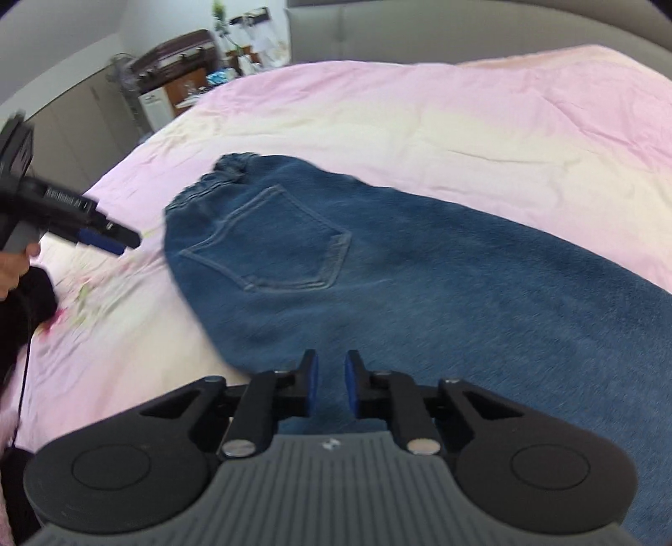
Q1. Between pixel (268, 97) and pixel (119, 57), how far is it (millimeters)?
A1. ~2671 millimeters

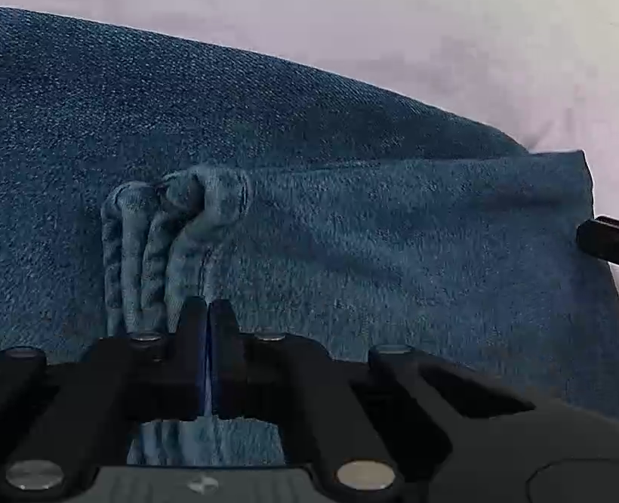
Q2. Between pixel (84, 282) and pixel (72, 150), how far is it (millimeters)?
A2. ~46 millimeters

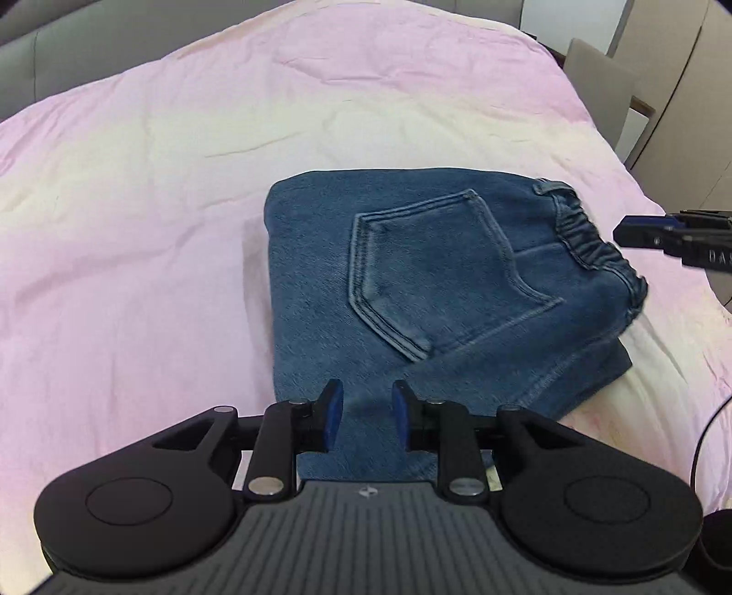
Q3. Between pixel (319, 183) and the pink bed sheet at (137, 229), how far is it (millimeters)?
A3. ~197 millimeters

